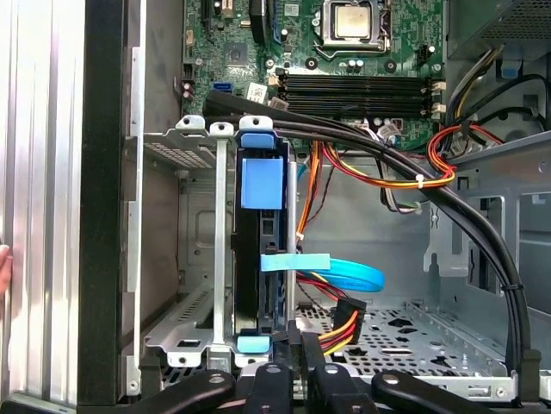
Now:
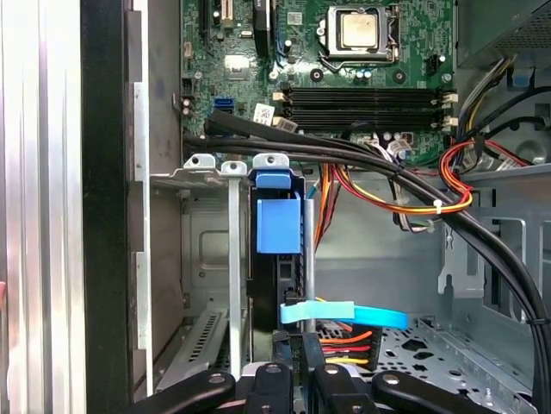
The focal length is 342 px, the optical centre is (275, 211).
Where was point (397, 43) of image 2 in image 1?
[389, 34]
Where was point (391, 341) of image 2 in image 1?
[378, 319]
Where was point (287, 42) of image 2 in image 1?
[284, 31]
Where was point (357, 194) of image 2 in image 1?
[344, 169]
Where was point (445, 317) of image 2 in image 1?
[433, 301]
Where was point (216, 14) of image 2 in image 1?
[217, 4]
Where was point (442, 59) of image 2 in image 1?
[432, 49]
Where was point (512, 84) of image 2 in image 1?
[501, 75]
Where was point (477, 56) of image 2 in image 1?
[465, 47]
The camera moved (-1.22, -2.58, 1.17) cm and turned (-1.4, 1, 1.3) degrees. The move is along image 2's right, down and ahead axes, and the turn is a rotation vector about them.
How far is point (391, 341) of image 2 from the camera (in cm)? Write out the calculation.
Same point in image 1: (378, 319)
Lens distortion: small
Without the rotation = (378, 319) rotated by (1.4, -1, -1.3) degrees = (373, 307)
Disparity in y = 307 − 341 = -34 px
Pixels from centre = 307 − 211 = 96 px
Depth = (focal length × move down − pixels from centre × move ahead) / disparity = (342 × (-2.58) − 96 × 1.17) / (-34) = (-882.36 − 112.32) / (-34) = -994.68 / (-34) = 29.3 cm
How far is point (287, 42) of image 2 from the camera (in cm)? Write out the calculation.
Same point in image 1: (284, 31)
Lens distortion: small
Without the rotation = (284, 31) rotated by (1.4, -1, -1.3) degrees = (274, 20)
Disparity in y = 20 − 42 = -22 px
Pixels from centre = 20 − 211 = -191 px
Depth = (focal length × move down − pixels from centre × move ahead) / disparity = (342 × (-2.58) − (-191) × 1.17) / (-22) = (-882.36 − (-223.47)) / (-22) = -658.89 / (-22) = 29.9 cm
